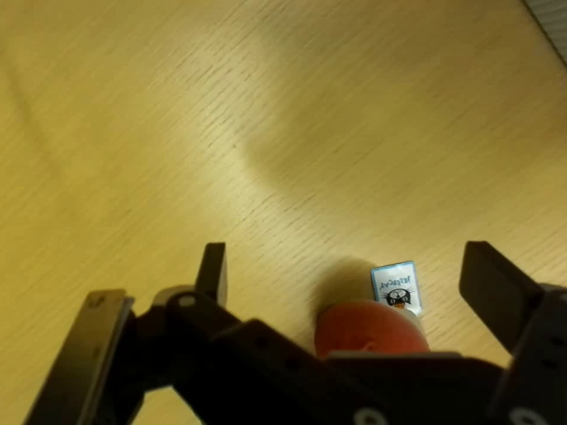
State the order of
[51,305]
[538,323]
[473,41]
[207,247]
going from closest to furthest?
[538,323]
[207,247]
[473,41]
[51,305]

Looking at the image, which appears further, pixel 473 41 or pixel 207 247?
pixel 473 41

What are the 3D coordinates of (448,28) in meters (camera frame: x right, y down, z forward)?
(0.108, -0.120, 0.287)

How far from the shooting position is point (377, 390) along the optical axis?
0.279 feet

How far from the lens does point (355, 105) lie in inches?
11.81

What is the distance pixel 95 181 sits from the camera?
0.32 meters

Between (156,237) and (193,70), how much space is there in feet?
0.41

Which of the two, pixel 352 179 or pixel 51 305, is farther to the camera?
pixel 51 305

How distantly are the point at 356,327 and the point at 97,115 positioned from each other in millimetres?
231

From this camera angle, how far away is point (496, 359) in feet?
1.11

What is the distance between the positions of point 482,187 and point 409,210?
0.05 meters

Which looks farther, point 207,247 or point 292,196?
point 292,196

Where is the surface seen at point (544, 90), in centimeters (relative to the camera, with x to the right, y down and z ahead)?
(17.4, -8.2, 29.5)

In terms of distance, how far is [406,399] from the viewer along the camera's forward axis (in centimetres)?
8.4

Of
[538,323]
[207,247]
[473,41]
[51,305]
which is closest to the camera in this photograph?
[538,323]

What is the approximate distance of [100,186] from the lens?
31.8 cm

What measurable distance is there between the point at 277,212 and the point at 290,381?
0.794 ft

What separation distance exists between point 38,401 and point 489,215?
1.009 feet

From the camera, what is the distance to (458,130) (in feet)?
0.99

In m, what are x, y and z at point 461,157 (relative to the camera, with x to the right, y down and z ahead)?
(0.124, -0.039, 0.307)

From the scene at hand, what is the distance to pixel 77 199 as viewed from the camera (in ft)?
1.05

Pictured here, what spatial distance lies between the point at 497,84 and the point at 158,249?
267 millimetres

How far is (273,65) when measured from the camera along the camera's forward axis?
0.967 feet
